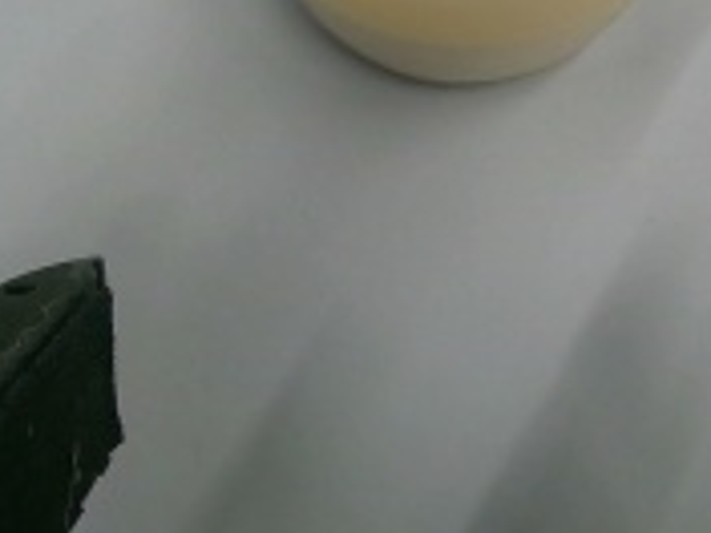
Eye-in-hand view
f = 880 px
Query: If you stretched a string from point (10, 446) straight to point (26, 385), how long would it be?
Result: 0.5 cm
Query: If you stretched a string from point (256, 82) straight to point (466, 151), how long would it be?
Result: 3.8 cm
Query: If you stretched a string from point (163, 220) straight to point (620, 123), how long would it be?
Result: 7.8 cm
